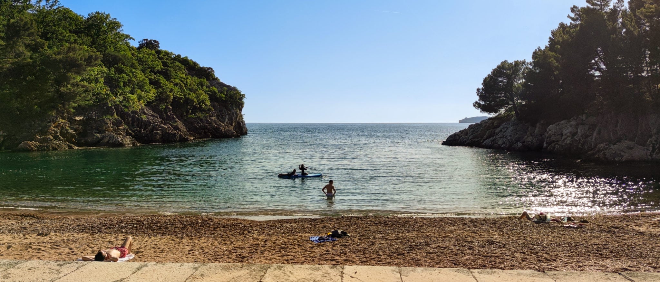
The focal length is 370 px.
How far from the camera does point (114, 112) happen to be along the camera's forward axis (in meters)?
63.4

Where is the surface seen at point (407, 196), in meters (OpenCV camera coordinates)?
(4.81, 3.46, 22.89)

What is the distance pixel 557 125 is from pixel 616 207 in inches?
1451

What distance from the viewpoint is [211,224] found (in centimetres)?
1462

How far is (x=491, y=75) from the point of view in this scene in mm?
69875

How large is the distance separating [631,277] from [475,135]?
70.4 meters

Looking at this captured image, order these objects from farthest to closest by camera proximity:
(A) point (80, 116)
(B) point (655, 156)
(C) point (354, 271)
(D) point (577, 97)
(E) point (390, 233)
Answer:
(A) point (80, 116) > (D) point (577, 97) > (B) point (655, 156) > (E) point (390, 233) > (C) point (354, 271)

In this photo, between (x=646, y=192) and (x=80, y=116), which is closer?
(x=646, y=192)

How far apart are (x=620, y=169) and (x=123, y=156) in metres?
53.9

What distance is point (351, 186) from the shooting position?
26891mm

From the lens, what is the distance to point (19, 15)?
55.2m

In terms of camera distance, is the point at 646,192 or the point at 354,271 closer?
the point at 354,271

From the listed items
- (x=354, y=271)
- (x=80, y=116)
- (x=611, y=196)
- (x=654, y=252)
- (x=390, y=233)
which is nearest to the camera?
(x=354, y=271)

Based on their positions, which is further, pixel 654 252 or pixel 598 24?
pixel 598 24

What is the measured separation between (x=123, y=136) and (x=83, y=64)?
13721mm

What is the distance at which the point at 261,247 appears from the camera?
10859 millimetres

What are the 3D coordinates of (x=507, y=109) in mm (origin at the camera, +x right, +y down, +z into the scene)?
(34121, -5992, 71375)

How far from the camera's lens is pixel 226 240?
12047mm

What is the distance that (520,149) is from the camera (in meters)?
57.0

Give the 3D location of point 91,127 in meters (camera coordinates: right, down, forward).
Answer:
(-38.21, -2.09, 59.31)

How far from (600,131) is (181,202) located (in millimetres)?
47845

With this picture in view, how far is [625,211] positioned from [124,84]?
7428cm

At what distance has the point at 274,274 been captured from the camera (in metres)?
5.91
